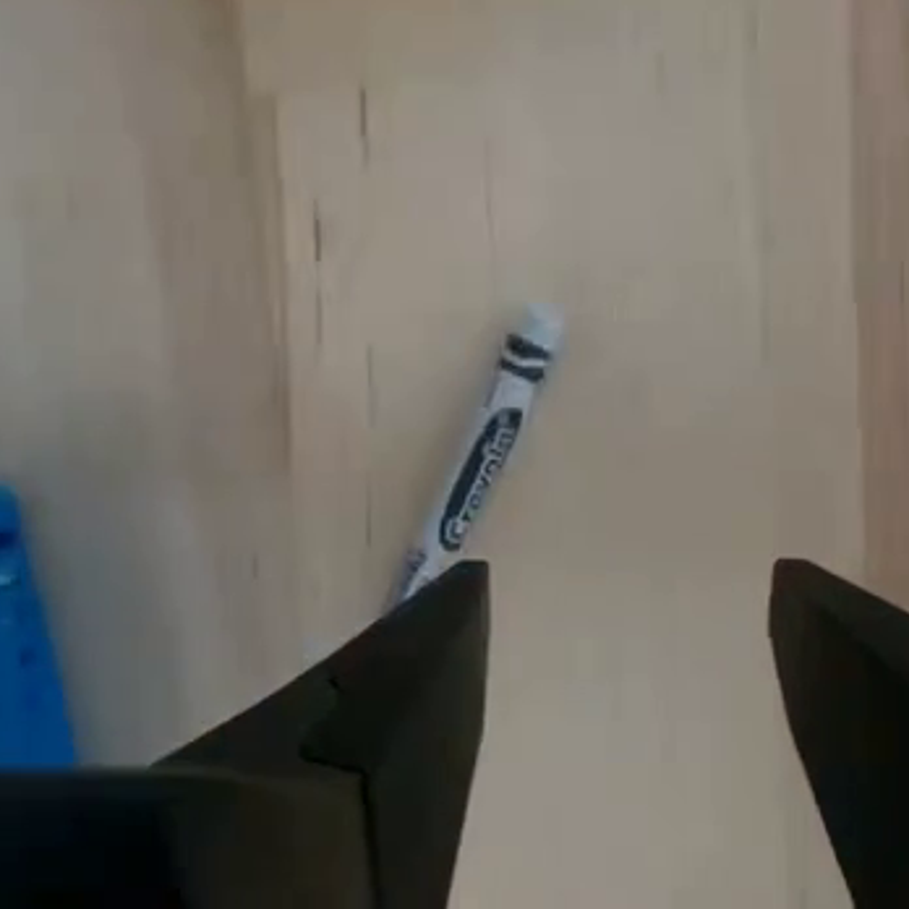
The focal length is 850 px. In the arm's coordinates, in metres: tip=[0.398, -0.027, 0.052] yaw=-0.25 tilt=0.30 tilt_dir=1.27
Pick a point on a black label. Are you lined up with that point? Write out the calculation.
Black label: pixel (497, 437)
Going straight down, the gripper lands at: (611, 522)
Offset right in the picture ≈ -0.022 m
Offset up in the picture ≈ 0.017 m
Picture right, in the arm's axes = (cos(yaw), sin(yaw)) = (cos(-0.25), sin(-0.25)) = (0.969, -0.247)
Picture up, in the arm's axes = (-sin(yaw), cos(yaw)) = (0.247, 0.969)
Move = offset right * picture right + offset up * picture up = -0.022 * (0.969, -0.247) + 0.017 * (0.247, 0.969) = (-0.017, 0.022) m
Target = tip + move = (0.398, -0.027) + (-0.017, 0.022) = (0.381, -0.005) m
Distance to move = sqrt((-0.017)^2 + 0.022^2) = 0.028 m
Lined up (within 0.02 m)? 0.028 >= 0.02, so no
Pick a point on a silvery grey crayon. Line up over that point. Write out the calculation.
Silvery grey crayon: pixel (531, 343)
Going straight down, the gripper lands at: (611, 522)
Offset right in the picture ≈ -0.016 m
Offset up in the picture ≈ 0.035 m
Picture right, in the arm's axes = (cos(yaw), sin(yaw)) = (cos(-0.25), sin(-0.25)) = (0.969, -0.247)
Picture up, in the arm's axes = (-sin(yaw), cos(yaw)) = (0.247, 0.969)
Move = offset right * picture right + offset up * picture up = -0.016 * (0.969, -0.247) + 0.035 * (0.247, 0.969) = (-0.007, 0.038) m
Target = tip + move = (0.398, -0.027) + (-0.007, 0.038) = (0.391, 0.011) m
Distance to move = sqrt((-0.007)^2 + 0.038^2) = 0.039 m
Lined up to begin with (within 0.02 m)? 0.039 >= 0.02, so no
